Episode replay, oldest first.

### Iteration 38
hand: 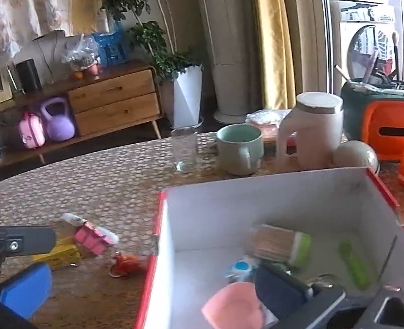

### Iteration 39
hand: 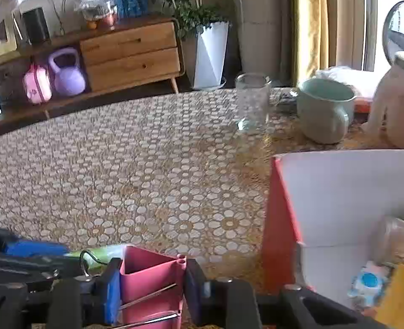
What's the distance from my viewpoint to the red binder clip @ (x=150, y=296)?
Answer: 5.1 inches.
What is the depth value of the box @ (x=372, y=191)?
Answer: 9.7 inches.
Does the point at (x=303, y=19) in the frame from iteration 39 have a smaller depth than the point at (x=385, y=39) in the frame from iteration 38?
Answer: Yes.
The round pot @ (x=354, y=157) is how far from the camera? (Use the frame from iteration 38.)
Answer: 18.7 inches.
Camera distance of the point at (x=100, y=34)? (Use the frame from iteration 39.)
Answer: 57.2 inches.
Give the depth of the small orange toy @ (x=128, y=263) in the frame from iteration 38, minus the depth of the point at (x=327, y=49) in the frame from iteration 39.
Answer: -44.5 inches.
